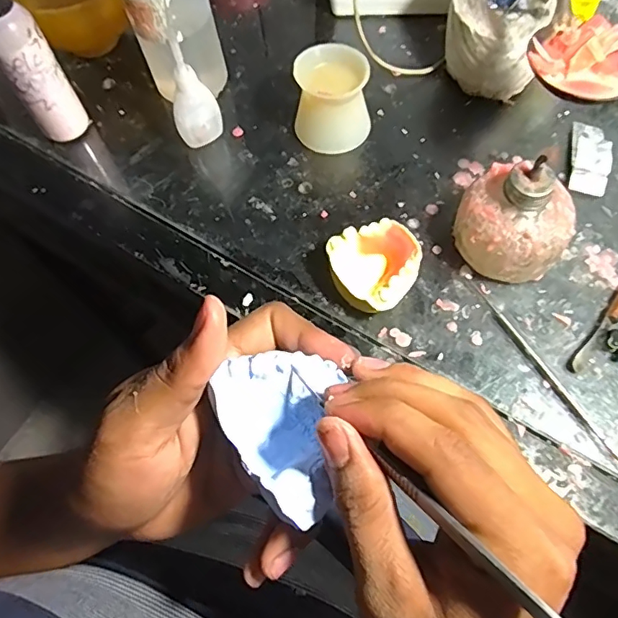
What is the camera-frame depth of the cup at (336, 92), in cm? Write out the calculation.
Edges: (331, 43), (331, 155)
Actual size across the view ≈ 9.0 cm
Size in pixels = 155 - 43 = 112 px
Focal length ≈ 510 px
Distance from the camera = focal length · actual size / size in pixels = 510 · 9.0 / 112 = 41.0 cm
